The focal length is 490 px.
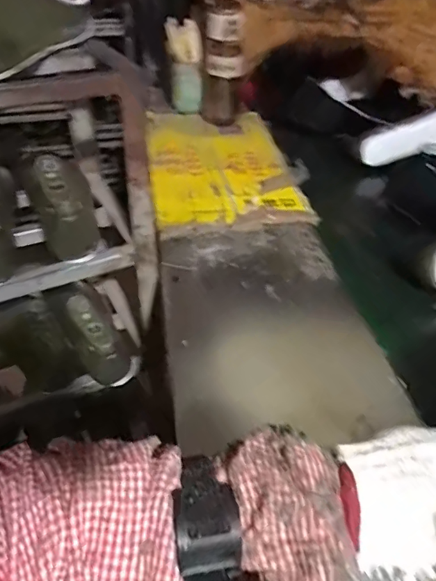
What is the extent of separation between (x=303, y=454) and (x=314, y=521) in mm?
35

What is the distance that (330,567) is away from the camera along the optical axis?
262mm

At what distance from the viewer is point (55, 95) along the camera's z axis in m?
0.473

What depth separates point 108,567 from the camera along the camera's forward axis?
0.822 feet

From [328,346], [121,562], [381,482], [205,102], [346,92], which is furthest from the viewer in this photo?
[346,92]

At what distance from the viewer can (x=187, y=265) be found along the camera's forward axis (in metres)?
0.620

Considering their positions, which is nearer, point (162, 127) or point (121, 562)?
point (121, 562)

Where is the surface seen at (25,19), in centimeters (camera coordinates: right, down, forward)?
(-19.8, -28.0, 50.0)

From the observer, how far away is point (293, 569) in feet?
0.890

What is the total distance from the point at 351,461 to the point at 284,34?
909 mm

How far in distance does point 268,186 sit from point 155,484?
1.968 feet

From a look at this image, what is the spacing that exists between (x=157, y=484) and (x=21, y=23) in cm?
47.1

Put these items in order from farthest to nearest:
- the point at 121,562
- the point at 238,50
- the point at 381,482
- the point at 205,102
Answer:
the point at 205,102
the point at 238,50
the point at 381,482
the point at 121,562

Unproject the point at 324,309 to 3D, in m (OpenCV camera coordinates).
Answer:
(0.135, 0.024, 0.624)

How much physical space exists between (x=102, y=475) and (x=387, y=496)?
0.168 m

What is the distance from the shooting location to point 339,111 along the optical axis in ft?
3.414

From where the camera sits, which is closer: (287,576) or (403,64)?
(287,576)

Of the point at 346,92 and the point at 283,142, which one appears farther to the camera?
the point at 346,92

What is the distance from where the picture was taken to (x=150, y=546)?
25.8 cm

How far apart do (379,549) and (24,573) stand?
0.664 feet

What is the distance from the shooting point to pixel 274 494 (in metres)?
0.273

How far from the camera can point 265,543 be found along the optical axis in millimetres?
273

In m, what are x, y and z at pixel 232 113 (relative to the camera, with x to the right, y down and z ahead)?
(0.029, -0.365, 0.998)
